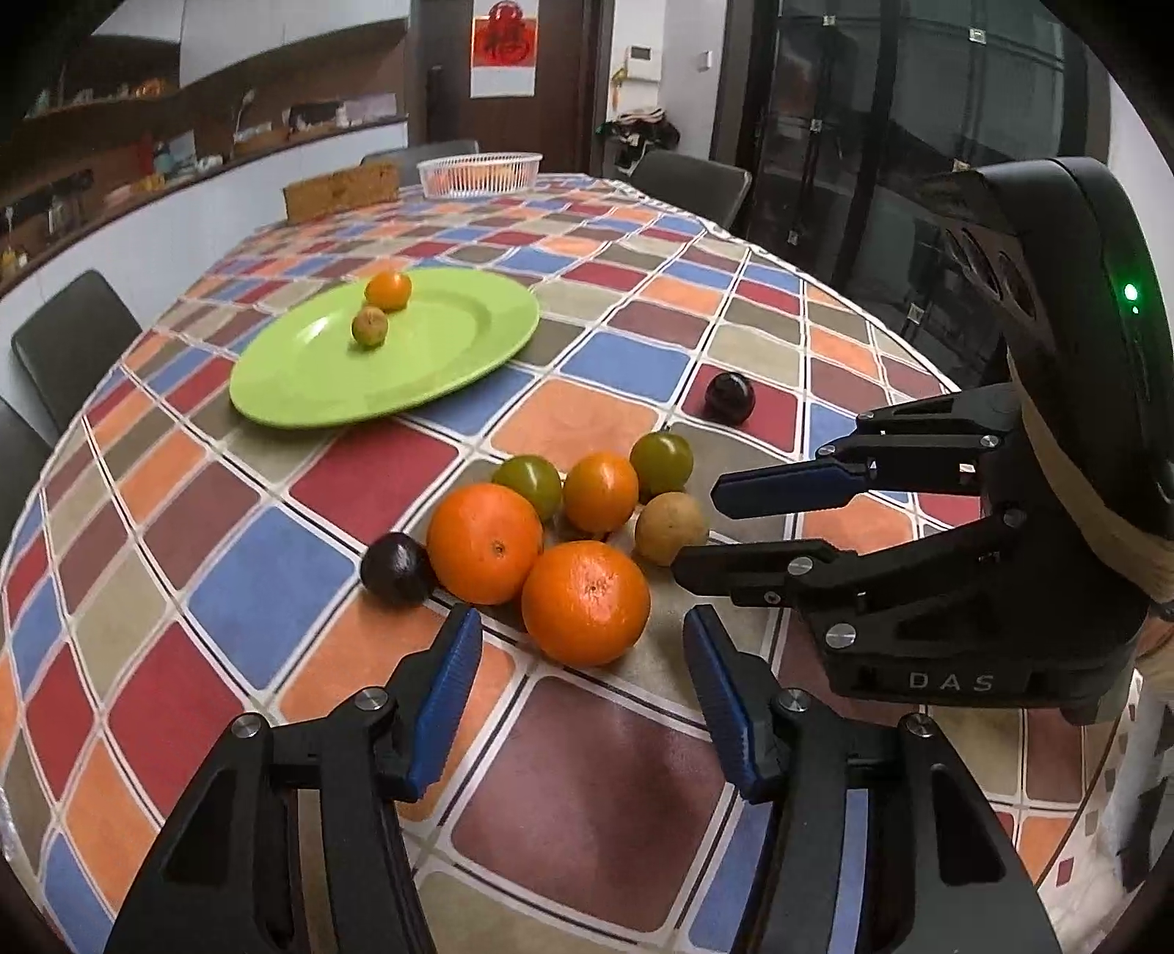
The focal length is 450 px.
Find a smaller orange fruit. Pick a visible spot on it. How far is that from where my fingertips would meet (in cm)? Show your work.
Where the fingertips would meet: at (581, 617), depth: about 13.1 cm
Smaller orange fruit: at (599, 492), depth: about 16.7 cm
Forward = object depth - fingertip depth = 16.7 - 13.1 = 3.6 cm
Right of the fingertips: about 0.7 cm
Down from the fingertips: about -3.8 cm
Distance = sqrt(forward^2 + right^2 + down^2) = sqrt(3.6^2 + 0.7^2 + (-3.8)^2) = 5.3 cm
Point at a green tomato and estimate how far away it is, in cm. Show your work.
Location: (530, 483)
Edge pixels: (506, 460), (561, 505)
Apparent size = sqrt((561 - 506)^2 + (505 - 460)^2) = 71 px
Actual size: about 2.7 cm
Depth = focal length * actual size / apparent size = 450 * 2.7 / 71 = 17.1 cm
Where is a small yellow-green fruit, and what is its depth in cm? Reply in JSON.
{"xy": [368, 325], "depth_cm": 25.9}
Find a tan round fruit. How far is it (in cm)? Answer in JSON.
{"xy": [671, 528], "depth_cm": 16.0}
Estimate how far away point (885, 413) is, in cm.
14.0
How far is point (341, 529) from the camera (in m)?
0.176
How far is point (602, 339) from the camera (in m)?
0.296
